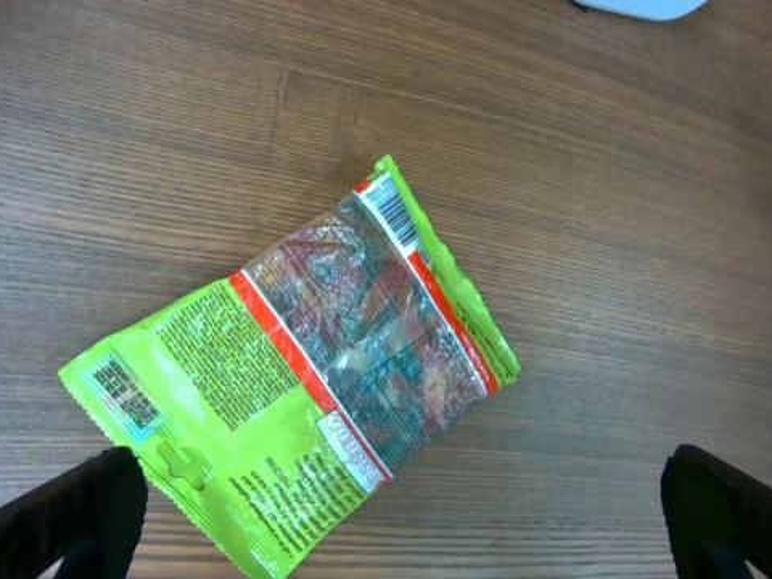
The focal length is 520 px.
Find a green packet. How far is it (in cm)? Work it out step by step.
Position in the image: (285, 385)
Endpoints: (232, 277), (370, 492)
Span in the image = √((370 − 232)² + (492 − 277)²) = 255 px
Actual span ≈ 12.5 cm
Depth = focal length × actual span / span in the image = 520 × 12.5 / 255 = 25.5 cm
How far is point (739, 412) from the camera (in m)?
0.37
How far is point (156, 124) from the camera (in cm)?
23.8
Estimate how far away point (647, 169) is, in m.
0.33
